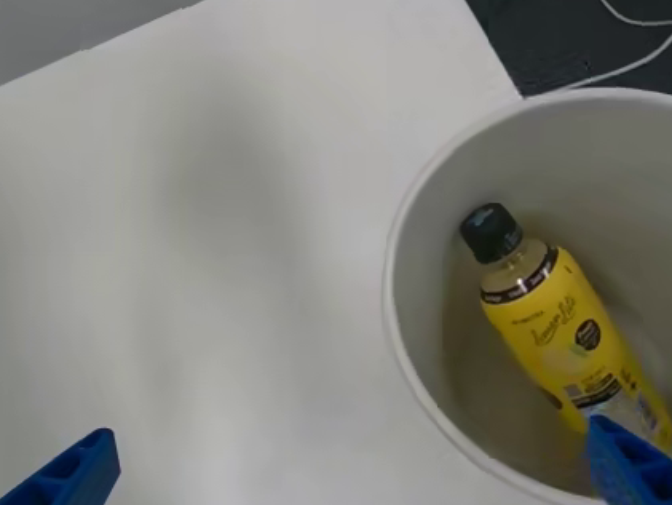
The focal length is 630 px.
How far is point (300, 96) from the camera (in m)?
0.667
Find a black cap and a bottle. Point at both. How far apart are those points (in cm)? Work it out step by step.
Black cap: pixel (492, 230), depth ~ 36.5 cm
Bottle: pixel (543, 306), depth ~ 36.2 cm
Offset across the image ~ 5.2 cm
Depth offset = 36.5 - 36.2 = 0.3 cm
Total distance = sqrt(offset across the image**2 + depth offset**2) = sqrt(5.2**2 + 0.3**2) = 5.2 cm
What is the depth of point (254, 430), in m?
0.526
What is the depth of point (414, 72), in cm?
64.9
